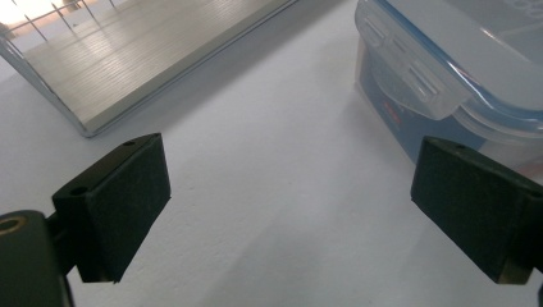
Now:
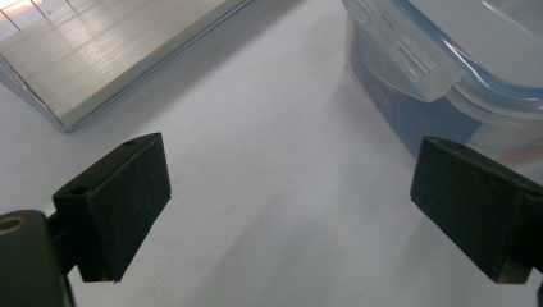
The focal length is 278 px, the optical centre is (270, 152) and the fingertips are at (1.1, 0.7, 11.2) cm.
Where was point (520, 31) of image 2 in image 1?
[520, 60]
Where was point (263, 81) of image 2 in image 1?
[276, 96]
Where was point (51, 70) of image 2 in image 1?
[76, 79]
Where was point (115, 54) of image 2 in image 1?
[137, 66]
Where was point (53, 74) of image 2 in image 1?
[77, 83]
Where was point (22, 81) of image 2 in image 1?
[48, 88]
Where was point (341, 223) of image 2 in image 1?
[351, 232]
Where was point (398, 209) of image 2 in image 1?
[406, 220]
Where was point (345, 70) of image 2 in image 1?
[355, 89]
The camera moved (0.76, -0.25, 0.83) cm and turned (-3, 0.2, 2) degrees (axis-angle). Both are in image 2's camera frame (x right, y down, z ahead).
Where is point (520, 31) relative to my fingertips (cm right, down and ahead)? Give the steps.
In image 1: (520, 60)
Lens distortion: small
With the camera's turn undone = (520, 60) rotated by (3, -0.2, -2) degrees = (520, 35)
Shift in y = 35 - 31 = 4 px, too small to triangulate
Depth by eye ≈ 9.4 cm
Right of the camera = (x - centre x) · depth / focal length = (520 - 270) · 9.4 / 278 = 8.5 cm
Down from the camera = (y - centre y) · depth / focal length = (31 - 152) · 9.4 / 278 = -4.1 cm
Offset = (right, down, depth) - fingertips = (8.5, -4.1, 9.4) - (1.1, 0.7, 11.2) = (7.4, -4.8, -1.8) cm
Between the fingers? no
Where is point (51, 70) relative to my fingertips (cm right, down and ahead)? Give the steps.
In image 1: (76, 79)
Lens distortion: small
With the camera's turn undone = (76, 79) rotated by (3, -0.2, -2) degrees = (69, 70)
Shift in x = 69 - 51 = 18 px
Pixels from centre = 69 - 270 = -201 px
Depth = (focal length · move right - pixels from centre · move ahead) / shift = (278 · 0.76 - (-201) · 0.83) / 18 = (211.28 - (-166.83)) / 18 = 378.11 / 18 = 21.0 cm
Right of the camera ≈ -16.7 cm
Down from the camera ≈ -6.3 cm
Offset = (right, down, depth) - fingertips = (-16.7, -6.3, 21.0) - (1.1, 0.7, 11.2) = (-17.8, -7.0, 9.8) cm
Between the fingers? no
